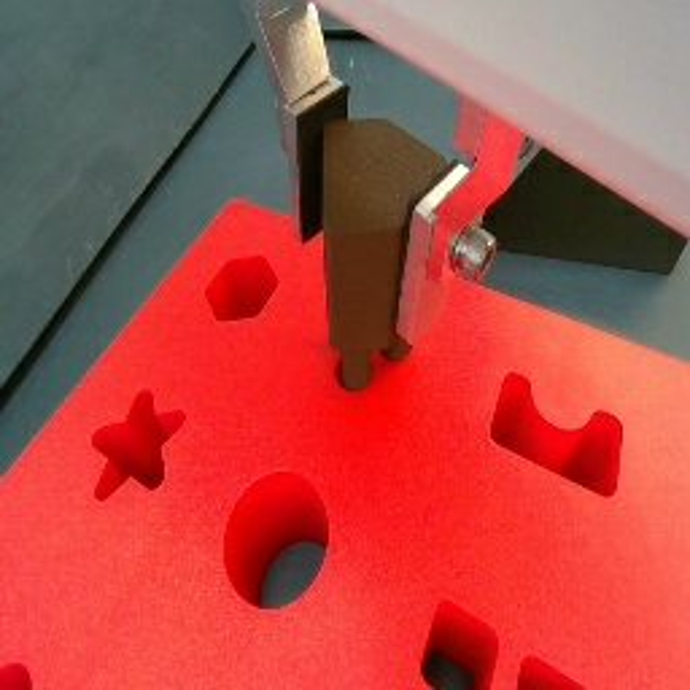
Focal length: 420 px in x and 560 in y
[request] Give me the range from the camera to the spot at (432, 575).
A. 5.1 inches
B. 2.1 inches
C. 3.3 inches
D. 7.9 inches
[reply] A.
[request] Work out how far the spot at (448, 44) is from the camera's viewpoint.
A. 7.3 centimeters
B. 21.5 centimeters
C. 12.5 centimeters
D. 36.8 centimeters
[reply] A.
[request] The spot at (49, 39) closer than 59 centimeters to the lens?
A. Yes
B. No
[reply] A.
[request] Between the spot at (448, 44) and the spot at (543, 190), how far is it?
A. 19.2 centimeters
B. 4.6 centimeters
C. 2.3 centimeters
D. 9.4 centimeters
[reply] A.
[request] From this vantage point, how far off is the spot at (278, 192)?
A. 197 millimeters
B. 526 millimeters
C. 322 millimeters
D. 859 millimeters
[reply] C.
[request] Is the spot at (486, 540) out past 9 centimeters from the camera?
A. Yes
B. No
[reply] A.
